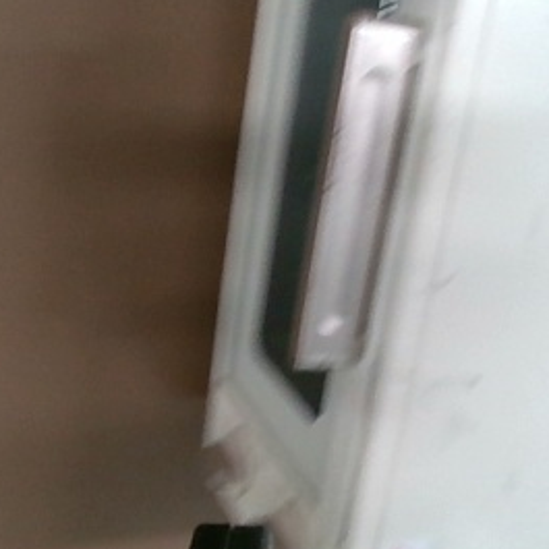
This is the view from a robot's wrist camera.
Question: Quick check: width of the silver bar handle at x=363, y=125?
Answer: 1.0 inches

Question: How long do you think the silver bar handle at x=363, y=125 is?
Answer: 5.2 inches

